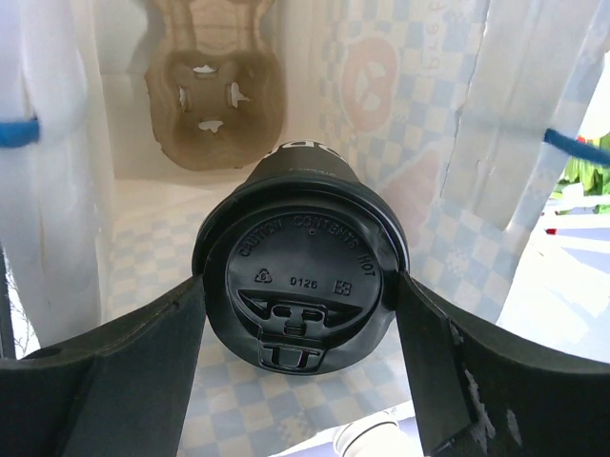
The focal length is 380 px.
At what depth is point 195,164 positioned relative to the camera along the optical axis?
1.047 feet

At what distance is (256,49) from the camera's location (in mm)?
296

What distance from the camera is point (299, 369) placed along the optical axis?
158 mm

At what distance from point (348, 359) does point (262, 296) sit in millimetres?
45

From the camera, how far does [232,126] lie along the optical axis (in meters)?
0.325

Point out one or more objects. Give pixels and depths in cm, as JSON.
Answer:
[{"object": "takeout coffee", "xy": [303, 249], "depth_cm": 13.7}]

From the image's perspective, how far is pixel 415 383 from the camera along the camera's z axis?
11.9 centimetres

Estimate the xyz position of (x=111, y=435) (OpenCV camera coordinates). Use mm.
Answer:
(-39, 41, 74)

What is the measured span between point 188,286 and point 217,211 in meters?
0.029

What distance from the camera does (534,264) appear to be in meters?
0.355

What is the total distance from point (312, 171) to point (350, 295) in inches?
1.94

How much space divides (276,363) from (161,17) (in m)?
0.279

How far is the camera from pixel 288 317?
0.148 m

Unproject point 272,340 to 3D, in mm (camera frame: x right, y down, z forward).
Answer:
(-13, 44, 151)

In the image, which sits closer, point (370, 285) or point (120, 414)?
point (120, 414)

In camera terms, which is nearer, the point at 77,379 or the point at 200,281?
the point at 77,379

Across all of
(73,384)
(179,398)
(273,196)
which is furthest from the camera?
(273,196)

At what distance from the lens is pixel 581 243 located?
1.223 feet
